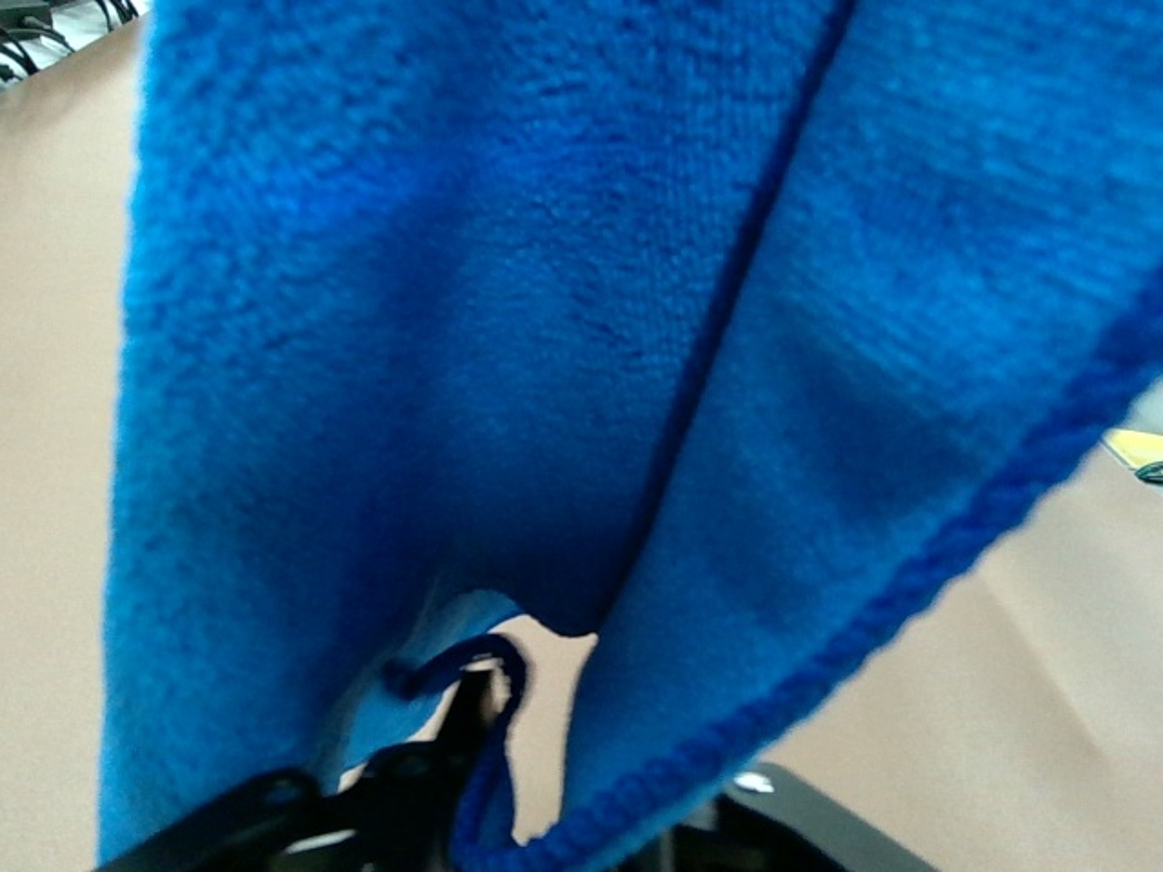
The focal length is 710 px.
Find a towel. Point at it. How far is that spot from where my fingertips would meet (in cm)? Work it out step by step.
Where the fingertips would meet: pixel (542, 710), depth: about 16.4 cm
Towel: pixel (547, 327), depth: about 10.1 cm
Ahead = object depth - fingertip depth = 10.1 - 16.4 = -6.3 cm
Right of the fingertips: about 0.5 cm
Down from the fingertips: about -7.9 cm
Total distance = sqrt(ahead^2 + right^2 + down^2) = sqrt((-6.3)^2 + 0.5^2 + (-7.9)^2) = 10.1 cm
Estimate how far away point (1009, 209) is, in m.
0.069
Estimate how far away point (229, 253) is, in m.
0.077
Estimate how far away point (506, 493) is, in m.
0.114
